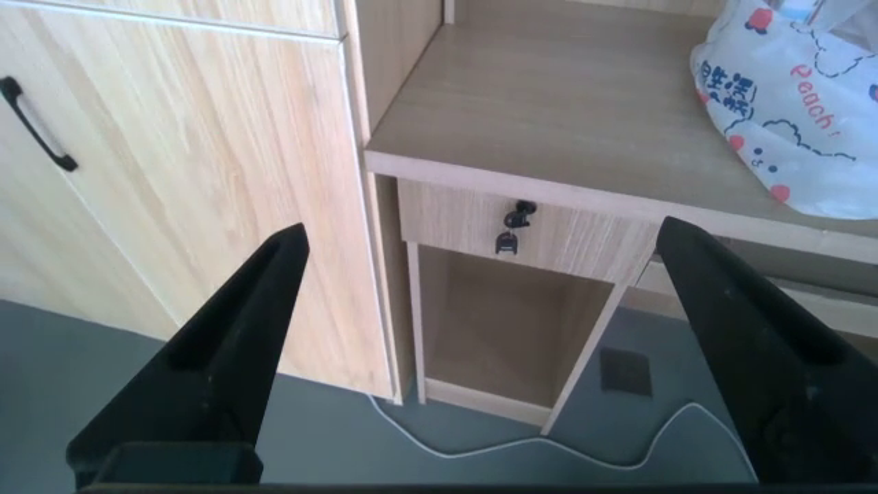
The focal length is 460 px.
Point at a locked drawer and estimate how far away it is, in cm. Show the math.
Location: (586, 244)
Edge pixels: (401, 207), (649, 256)
Size in the image = sqrt((649 - 401)^2 + (256 - 207)^2) = 253 px
Physical size ≈ 28.4 cm
Distance from the camera = focal length * physical size / size in the image = 460 * 28.4 / 253 = 51.6 cm
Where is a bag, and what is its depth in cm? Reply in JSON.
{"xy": [785, 77], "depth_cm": 42.7}
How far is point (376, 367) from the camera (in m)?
0.849
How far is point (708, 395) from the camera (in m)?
1.060
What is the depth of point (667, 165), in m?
0.463
